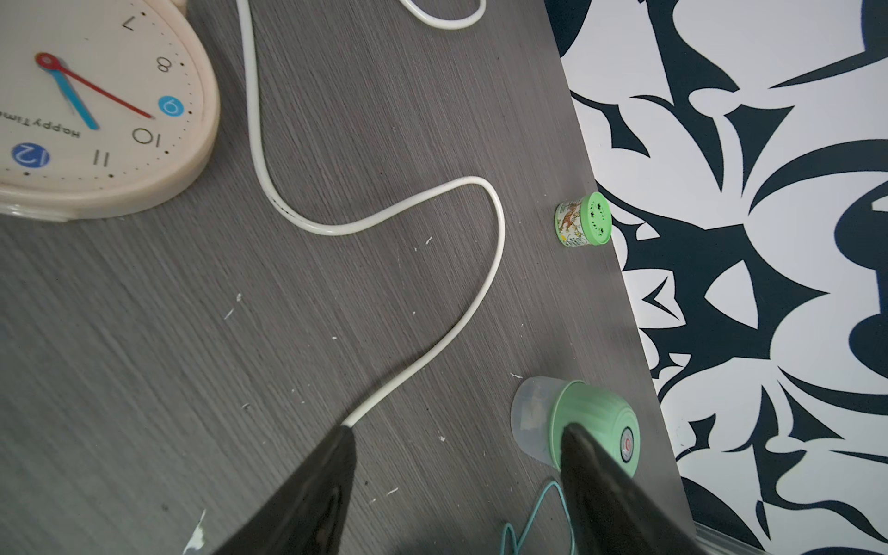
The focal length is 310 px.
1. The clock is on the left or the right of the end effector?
Left
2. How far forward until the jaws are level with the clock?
10.6 centimeters
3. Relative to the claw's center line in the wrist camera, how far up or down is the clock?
9.1 centimeters up
